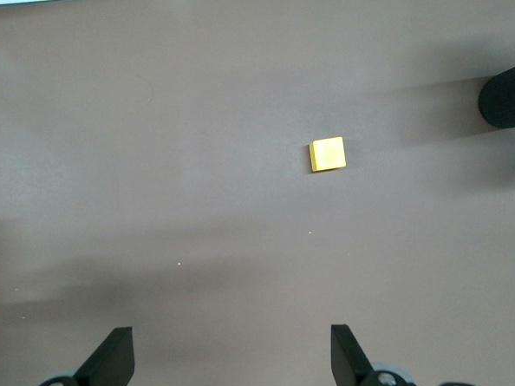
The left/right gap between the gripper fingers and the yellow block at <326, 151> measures 133 millimeters right.
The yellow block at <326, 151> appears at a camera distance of 552 millimeters.
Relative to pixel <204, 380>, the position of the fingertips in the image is higher.
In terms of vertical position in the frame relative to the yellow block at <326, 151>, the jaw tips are further down.
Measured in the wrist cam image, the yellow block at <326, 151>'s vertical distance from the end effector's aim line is 110 millimeters up.
